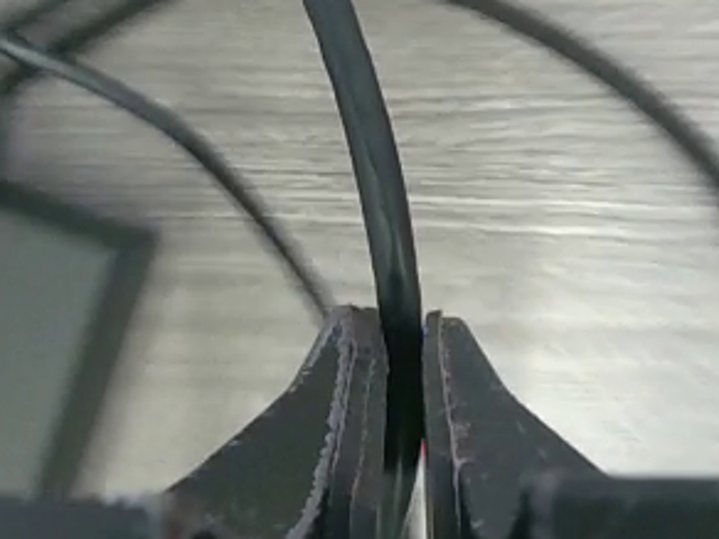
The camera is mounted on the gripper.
Operator: the camera and pixel (360, 392) less than 4cm apart? Yes or no?
Robot: No.
Operator: How far apart, point to point, are pixel (360, 392) and pixel (478, 129)? Round it.
Robot: 14cm.
Operator: which is deeper pixel (478, 129) or pixel (368, 422)
Robot: Pixel (478, 129).
